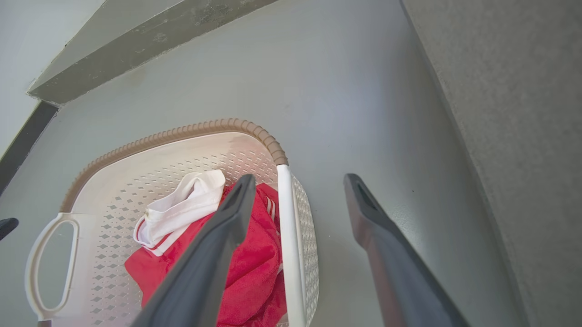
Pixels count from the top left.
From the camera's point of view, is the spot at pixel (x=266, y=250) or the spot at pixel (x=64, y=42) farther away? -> spot at pixel (x=64, y=42)
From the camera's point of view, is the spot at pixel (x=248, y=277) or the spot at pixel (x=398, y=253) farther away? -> spot at pixel (x=248, y=277)
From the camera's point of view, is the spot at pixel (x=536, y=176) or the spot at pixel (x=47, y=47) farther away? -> spot at pixel (x=47, y=47)
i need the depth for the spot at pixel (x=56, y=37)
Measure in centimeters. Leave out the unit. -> 58.3
